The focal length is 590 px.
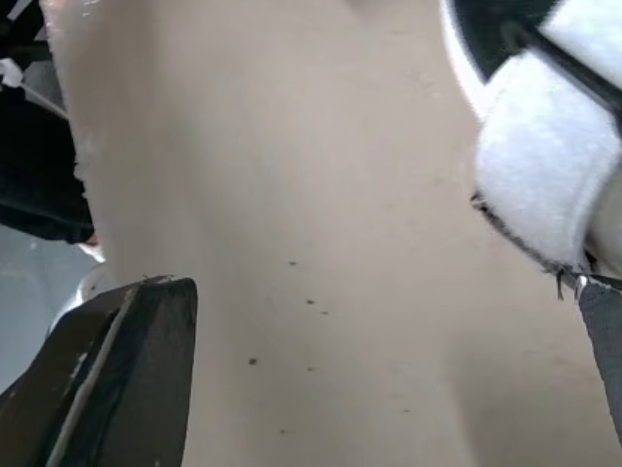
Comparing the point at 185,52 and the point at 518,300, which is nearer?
the point at 518,300

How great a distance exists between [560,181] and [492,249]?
38mm

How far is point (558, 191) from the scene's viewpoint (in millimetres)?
89

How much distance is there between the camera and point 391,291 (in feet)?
0.438

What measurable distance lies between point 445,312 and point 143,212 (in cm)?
10.0

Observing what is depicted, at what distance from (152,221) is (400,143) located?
0.260 feet

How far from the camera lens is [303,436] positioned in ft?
0.435

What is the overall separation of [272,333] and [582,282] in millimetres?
75

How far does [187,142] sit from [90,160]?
0.043 metres

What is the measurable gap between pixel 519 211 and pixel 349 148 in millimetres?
60

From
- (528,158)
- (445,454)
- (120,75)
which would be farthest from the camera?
(120,75)

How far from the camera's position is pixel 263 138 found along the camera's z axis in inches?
6.54

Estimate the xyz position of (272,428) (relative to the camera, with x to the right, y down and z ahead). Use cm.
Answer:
(-0.9, 4.6, 13.7)

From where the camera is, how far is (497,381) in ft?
0.379

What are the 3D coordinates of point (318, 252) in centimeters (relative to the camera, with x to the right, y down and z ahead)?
(0.2, 0.5, 14.6)

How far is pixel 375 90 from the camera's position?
15.2 cm

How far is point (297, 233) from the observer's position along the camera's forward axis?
0.495ft

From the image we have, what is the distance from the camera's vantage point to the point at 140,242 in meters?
0.178

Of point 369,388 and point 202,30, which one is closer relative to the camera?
point 369,388

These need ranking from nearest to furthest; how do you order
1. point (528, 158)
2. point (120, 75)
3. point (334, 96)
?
point (528, 158) < point (334, 96) < point (120, 75)

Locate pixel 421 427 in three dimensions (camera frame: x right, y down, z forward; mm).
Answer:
(23, 40, 121)

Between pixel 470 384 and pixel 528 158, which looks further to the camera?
pixel 470 384

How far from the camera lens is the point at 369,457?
0.406ft
